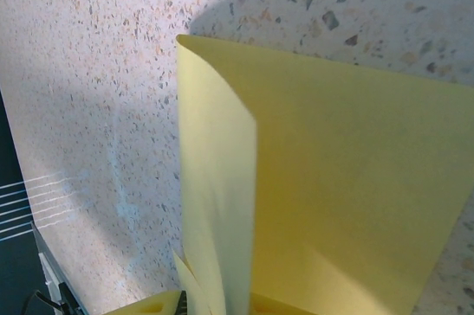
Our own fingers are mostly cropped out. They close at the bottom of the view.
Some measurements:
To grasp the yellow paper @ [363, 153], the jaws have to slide right.
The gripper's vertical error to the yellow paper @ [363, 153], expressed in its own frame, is 4 centimetres up.
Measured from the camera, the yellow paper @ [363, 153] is 8 centimetres away.
